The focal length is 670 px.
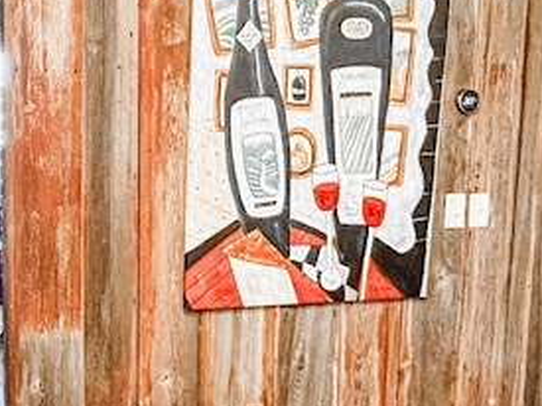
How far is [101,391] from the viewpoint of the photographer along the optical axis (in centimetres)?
210

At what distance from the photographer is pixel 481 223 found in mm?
2582

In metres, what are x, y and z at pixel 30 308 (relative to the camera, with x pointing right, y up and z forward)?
(-0.70, -0.31, 1.90)

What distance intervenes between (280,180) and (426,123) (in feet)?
1.84

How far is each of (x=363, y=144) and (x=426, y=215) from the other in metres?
0.36

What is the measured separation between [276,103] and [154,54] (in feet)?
1.37

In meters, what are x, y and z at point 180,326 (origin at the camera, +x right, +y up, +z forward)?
(-0.30, -0.39, 2.17)

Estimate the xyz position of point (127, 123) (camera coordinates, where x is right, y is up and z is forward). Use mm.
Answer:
(-441, 243, 2005)

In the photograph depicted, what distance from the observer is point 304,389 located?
2.39 meters

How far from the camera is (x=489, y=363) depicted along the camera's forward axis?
2682mm

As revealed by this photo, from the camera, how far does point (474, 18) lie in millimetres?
2445

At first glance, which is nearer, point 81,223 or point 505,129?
point 81,223

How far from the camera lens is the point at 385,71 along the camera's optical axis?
2293mm

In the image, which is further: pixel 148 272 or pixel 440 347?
pixel 440 347

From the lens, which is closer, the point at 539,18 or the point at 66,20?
the point at 66,20

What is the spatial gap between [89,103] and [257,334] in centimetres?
94

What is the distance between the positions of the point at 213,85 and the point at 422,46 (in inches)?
29.1

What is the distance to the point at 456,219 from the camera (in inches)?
99.9

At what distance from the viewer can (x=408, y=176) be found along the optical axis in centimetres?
239

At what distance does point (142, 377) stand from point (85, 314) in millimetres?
285

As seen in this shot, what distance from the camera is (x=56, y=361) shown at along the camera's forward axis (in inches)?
76.9
